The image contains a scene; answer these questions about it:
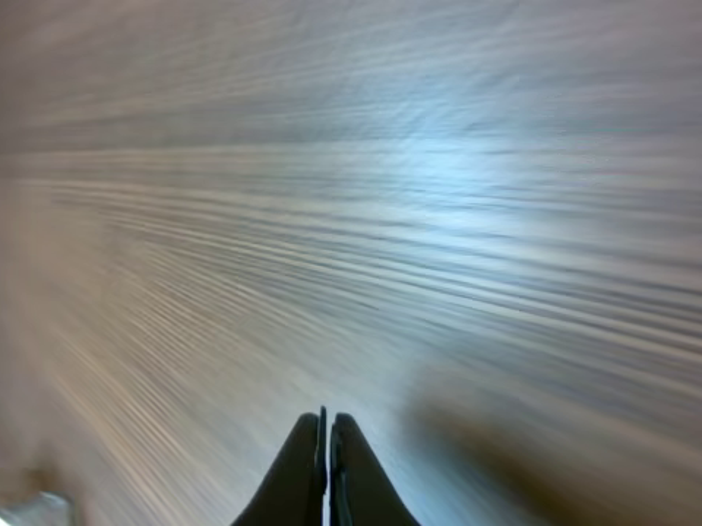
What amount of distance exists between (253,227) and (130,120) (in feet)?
0.297

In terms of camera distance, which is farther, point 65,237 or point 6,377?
point 6,377

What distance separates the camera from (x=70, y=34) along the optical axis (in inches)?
9.01

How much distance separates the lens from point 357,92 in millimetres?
121

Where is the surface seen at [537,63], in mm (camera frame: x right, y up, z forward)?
(37, 39, 95)

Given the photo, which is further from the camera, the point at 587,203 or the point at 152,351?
the point at 152,351

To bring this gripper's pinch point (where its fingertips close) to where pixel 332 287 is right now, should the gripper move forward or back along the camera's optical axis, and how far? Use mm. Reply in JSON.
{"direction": "forward", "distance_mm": 30}

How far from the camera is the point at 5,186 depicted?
283 mm

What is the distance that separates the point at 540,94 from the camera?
3.71 inches

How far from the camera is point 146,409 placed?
17.8cm

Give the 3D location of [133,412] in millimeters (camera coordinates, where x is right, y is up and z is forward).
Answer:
(-86, -60, 184)

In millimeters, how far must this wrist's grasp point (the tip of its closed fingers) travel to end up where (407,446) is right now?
25

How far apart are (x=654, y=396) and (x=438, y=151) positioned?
0.063m

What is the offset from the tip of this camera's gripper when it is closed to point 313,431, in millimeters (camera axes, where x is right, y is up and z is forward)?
(-2, 5, -13)

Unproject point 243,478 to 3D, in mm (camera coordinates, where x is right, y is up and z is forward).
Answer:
(-33, -66, 144)

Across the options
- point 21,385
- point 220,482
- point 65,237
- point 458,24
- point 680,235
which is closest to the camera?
point 680,235

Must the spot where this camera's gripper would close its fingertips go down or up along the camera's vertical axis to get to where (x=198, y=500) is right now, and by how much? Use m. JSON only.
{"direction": "down", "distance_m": 0.046}

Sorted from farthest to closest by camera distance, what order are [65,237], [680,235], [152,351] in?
[65,237] > [152,351] > [680,235]

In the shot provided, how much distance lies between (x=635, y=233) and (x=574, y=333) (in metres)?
0.021

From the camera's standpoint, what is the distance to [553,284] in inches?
3.64

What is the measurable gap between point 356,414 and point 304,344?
0.077ft

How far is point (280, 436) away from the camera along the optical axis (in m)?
0.136

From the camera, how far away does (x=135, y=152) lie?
0.614ft

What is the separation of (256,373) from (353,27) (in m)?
0.100

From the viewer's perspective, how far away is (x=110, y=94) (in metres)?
0.201

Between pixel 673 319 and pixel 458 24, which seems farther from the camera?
pixel 458 24

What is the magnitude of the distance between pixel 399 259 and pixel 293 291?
3.6cm
